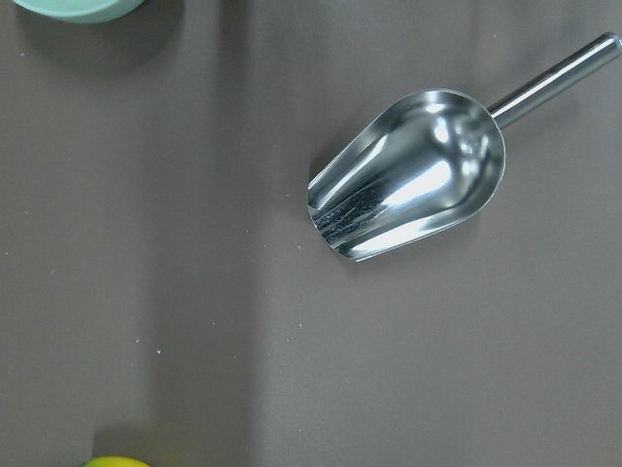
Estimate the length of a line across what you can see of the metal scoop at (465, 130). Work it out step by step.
Physical span ≈ 7.6 cm
Edges: (430, 90), (502, 173)
Span in the image = √((502 − 430)² + (173 − 90)²) = 110 px
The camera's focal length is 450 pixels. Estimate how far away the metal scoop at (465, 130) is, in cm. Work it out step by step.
Depth = focal length × physical span / span in the image = 450 × 7.6 / 110 = 31.1 cm
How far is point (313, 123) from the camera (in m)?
0.355
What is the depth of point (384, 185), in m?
0.331
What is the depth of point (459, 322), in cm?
36.0
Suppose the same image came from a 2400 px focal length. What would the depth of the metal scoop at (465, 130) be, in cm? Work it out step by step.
Depth = focal length × physical span / span in the image = 2400 × 7.6 / 110 = 165.8 cm
